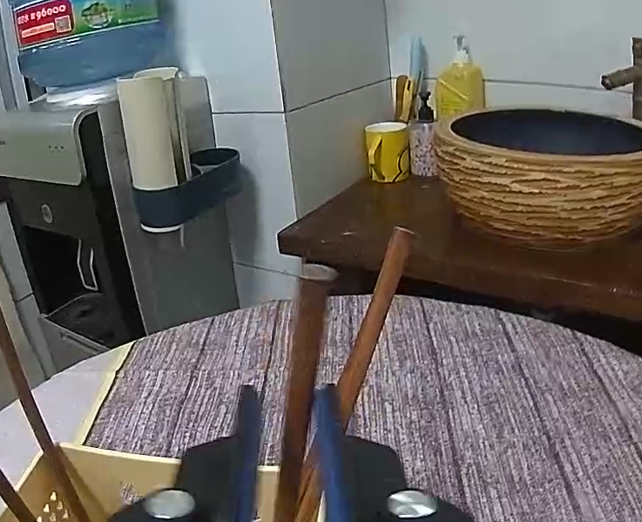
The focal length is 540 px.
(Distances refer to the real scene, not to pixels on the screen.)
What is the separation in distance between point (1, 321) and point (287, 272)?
76.7 cm

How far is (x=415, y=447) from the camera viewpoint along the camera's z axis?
1.340ft

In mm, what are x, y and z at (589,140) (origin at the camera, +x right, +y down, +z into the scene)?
(469, -208, 837)

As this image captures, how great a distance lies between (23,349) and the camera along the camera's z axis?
38.83 inches

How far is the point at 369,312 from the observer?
0.640ft

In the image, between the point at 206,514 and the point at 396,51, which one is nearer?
the point at 206,514

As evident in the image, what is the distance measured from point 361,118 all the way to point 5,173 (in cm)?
68.0

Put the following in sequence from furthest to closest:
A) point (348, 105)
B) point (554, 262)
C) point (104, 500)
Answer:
point (348, 105), point (554, 262), point (104, 500)

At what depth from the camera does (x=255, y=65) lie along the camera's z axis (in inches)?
32.18

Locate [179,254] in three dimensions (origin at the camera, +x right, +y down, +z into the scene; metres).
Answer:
(-0.241, -0.011, 0.898)

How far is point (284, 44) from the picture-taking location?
2.626 feet

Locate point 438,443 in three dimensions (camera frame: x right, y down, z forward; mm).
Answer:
(98, 148, 415)

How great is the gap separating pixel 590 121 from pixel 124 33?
2.610 feet

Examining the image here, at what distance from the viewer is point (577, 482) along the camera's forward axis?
0.35 m

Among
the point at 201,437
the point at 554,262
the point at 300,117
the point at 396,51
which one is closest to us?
the point at 201,437

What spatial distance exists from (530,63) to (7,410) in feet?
3.38

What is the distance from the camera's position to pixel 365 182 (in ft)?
3.42

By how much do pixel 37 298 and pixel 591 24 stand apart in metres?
1.21

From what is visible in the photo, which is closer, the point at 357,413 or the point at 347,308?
the point at 357,413

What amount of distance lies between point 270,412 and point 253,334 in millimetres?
135

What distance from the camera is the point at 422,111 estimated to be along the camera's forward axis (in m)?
1.02

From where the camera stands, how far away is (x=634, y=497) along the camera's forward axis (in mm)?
329
